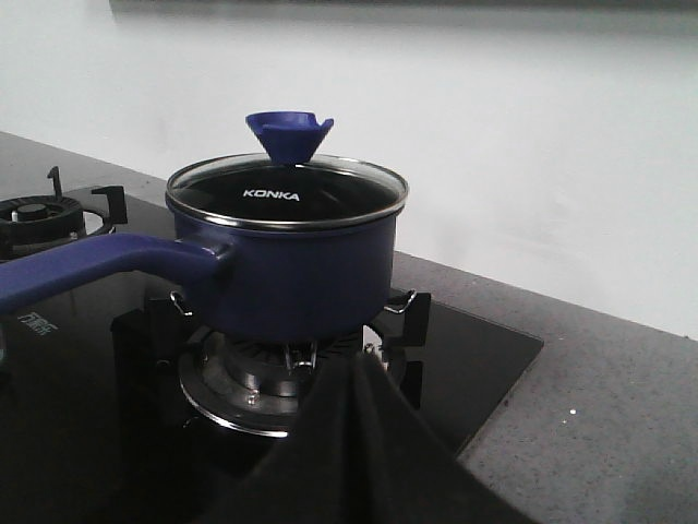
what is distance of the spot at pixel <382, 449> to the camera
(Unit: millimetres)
Around 77mm.
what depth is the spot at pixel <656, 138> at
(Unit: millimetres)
It's roughly 484mm from the lens.
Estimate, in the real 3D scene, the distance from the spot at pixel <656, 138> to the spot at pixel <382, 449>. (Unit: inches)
Looks like 19.8in.
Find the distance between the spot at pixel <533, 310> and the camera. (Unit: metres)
The depth is 0.549m.
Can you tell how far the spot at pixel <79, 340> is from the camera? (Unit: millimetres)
Its depth is about 452mm.
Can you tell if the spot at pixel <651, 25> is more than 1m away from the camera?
No
